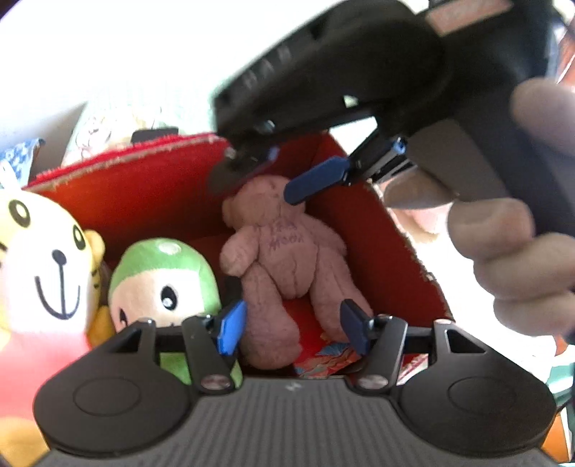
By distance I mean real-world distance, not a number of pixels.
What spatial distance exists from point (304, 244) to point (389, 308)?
83 mm

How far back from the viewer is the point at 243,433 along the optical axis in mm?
42

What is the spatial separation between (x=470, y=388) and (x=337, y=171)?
0.14m

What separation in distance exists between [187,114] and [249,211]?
0.30 m

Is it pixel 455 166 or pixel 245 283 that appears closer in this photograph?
pixel 455 166

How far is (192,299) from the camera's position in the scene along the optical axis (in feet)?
0.47

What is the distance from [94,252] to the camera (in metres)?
0.16

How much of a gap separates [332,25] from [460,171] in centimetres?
6.2

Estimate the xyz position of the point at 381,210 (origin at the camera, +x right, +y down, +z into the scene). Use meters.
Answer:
(0.060, -0.020, 0.182)

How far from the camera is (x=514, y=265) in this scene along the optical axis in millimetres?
61

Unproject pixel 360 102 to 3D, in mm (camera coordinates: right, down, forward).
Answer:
(24, -52, 90)

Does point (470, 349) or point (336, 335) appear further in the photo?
point (336, 335)

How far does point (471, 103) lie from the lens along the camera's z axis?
63 millimetres

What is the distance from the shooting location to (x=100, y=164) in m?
0.14

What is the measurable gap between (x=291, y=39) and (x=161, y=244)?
0.14m

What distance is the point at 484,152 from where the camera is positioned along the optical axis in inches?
2.61

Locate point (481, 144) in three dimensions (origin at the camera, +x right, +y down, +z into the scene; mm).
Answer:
(59, -30, 66)

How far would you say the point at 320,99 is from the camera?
8.4 centimetres

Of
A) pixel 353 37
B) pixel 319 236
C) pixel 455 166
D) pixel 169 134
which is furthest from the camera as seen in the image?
pixel 169 134

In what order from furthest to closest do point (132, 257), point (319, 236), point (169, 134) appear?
point (169, 134) → point (319, 236) → point (132, 257)

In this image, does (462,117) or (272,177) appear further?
(272,177)

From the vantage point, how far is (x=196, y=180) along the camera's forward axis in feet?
0.65

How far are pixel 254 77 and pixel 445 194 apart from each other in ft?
0.26
